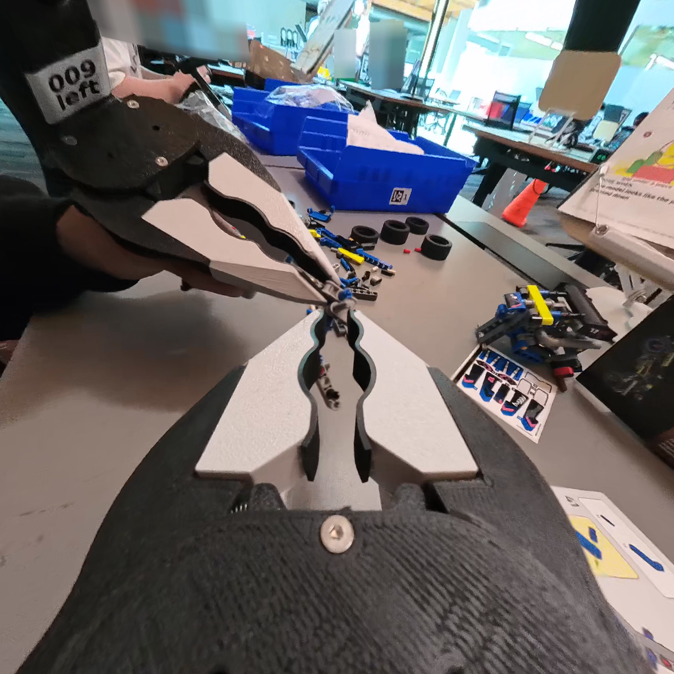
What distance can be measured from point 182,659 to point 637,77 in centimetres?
626.1

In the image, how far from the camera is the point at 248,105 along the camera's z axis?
76.7cm

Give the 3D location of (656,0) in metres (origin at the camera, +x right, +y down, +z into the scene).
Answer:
(4.086, -4.306, 3.615)

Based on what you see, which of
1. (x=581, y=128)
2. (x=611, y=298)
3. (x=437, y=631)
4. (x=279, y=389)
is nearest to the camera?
(x=437, y=631)

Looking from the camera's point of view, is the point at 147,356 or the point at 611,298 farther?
the point at 611,298

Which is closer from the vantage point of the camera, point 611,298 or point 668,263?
point 668,263

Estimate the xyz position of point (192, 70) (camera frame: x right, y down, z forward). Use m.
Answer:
(-0.394, -0.725, 0.769)

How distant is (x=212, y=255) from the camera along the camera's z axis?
14.6 centimetres

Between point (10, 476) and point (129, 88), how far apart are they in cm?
96.7

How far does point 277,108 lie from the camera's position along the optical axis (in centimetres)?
62.4

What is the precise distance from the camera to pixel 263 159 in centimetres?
66.4

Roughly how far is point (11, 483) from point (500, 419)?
318 mm

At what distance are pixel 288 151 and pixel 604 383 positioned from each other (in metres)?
0.783

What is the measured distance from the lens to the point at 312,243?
6.50 inches

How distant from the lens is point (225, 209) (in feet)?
0.546

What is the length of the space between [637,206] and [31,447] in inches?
22.02

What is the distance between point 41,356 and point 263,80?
1588mm

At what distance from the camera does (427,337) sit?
11.64 inches

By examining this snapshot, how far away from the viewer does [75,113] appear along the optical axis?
146 millimetres

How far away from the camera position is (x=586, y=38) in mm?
1300

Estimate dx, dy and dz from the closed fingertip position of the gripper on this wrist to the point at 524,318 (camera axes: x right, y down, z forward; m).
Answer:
(0.176, -0.003, 0.113)

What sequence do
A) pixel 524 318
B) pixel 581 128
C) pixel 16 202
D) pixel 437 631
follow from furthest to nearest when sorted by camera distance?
pixel 581 128, pixel 524 318, pixel 16 202, pixel 437 631

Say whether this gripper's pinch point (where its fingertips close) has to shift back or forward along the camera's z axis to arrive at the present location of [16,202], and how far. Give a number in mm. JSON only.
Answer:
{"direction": "forward", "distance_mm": 43}

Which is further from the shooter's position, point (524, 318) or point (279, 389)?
point (524, 318)

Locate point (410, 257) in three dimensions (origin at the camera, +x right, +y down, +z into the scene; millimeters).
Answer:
(110, -119, 424)

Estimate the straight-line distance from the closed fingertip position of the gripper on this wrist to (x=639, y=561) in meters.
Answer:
0.221

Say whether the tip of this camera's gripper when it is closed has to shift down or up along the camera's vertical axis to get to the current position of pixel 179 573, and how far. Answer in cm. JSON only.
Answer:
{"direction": "down", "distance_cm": 5.2}
